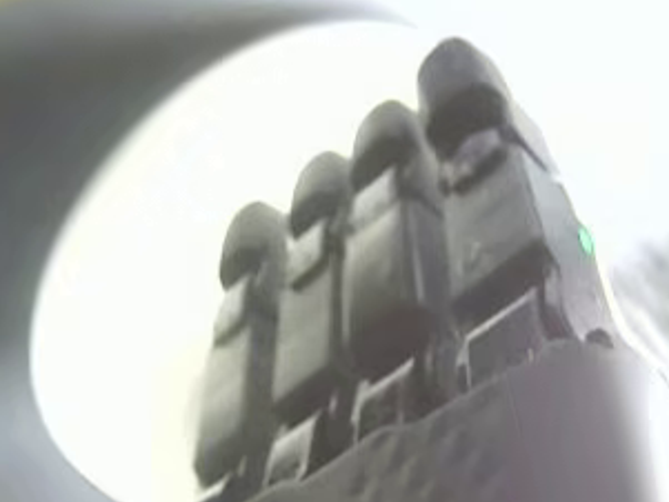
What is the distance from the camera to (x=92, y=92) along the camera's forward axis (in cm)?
20.0

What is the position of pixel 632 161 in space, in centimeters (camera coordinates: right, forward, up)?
(15.7, 41.5, 4.6)

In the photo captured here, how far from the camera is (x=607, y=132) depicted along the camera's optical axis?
0.371m

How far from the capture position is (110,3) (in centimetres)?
17.8

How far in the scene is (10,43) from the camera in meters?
0.175

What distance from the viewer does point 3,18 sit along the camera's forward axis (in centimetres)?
16.8

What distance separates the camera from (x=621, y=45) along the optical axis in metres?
0.306

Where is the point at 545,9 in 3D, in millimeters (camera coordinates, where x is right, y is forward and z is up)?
(68, 262, 77)

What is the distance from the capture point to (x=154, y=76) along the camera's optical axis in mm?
205

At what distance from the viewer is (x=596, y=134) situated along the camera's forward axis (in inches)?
14.49

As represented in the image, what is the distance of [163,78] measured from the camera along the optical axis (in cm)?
20.7
